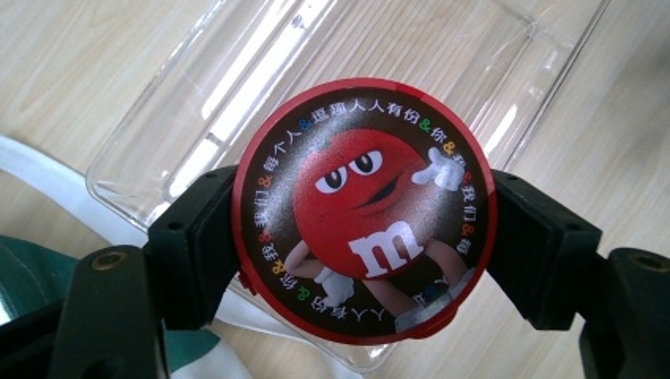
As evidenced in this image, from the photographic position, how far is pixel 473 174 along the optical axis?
0.280 feet

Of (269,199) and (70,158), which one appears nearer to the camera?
(269,199)

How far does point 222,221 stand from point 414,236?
4.7 centimetres

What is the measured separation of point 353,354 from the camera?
0.753 ft

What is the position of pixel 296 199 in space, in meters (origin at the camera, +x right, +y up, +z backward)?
(-0.010, -0.002, -0.084)

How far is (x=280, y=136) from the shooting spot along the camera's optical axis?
0.085 metres

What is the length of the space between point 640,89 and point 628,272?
274 mm

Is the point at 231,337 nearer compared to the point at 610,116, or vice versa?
the point at 231,337

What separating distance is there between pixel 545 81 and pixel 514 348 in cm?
19.3

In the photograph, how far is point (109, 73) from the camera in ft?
0.761

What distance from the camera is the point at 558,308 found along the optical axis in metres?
0.075

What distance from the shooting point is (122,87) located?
232 millimetres

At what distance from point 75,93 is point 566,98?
0.347 m

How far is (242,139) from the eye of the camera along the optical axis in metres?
0.235

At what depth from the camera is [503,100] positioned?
248 millimetres

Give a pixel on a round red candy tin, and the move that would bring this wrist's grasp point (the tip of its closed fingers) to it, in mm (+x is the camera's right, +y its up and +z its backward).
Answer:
(364, 209), offset (-3, -3, 27)

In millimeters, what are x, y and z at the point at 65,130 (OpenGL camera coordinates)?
(-181, 40, -228)

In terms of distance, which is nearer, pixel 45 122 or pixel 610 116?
pixel 45 122
